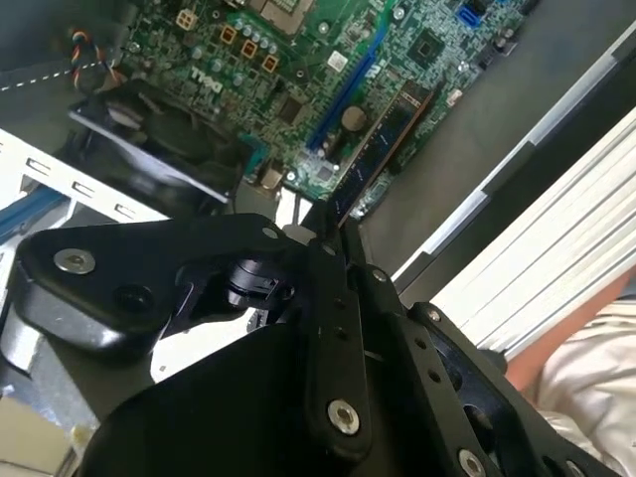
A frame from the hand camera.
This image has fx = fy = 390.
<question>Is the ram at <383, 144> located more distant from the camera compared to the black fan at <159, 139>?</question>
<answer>no</answer>
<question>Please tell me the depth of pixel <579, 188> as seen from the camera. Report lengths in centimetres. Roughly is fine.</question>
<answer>approx. 38 cm</answer>
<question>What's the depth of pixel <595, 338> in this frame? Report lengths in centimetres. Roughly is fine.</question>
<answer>approx. 73 cm</answer>
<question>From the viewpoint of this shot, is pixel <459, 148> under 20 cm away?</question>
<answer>no</answer>
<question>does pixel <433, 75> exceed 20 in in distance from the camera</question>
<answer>no</answer>
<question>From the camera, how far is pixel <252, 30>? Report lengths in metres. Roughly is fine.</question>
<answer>approx. 0.30 m</answer>
